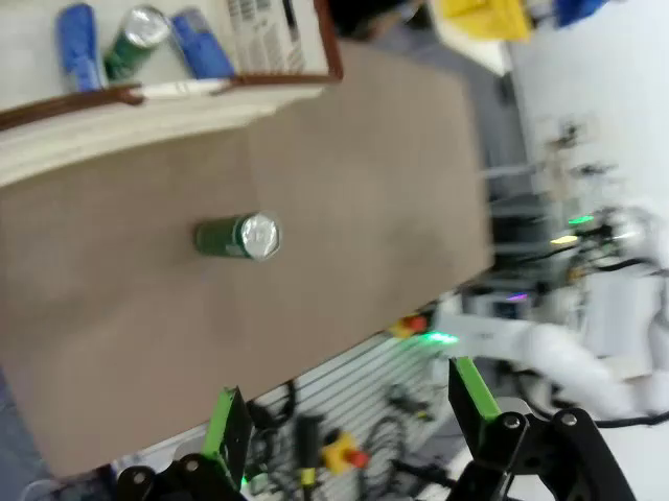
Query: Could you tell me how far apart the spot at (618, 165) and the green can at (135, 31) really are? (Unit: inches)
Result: 175.3 in or so.
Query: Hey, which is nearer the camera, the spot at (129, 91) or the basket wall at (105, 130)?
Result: The spot at (129, 91) is closer.
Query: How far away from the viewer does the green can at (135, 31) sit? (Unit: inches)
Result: Estimated at 10.9 in.
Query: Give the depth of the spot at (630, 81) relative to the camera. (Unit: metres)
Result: It's about 2.773 m away.
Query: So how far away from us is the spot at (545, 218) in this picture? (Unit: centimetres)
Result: Roughly 248.8 cm.
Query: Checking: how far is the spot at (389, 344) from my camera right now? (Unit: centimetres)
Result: Somewhere near 95.8 cm.
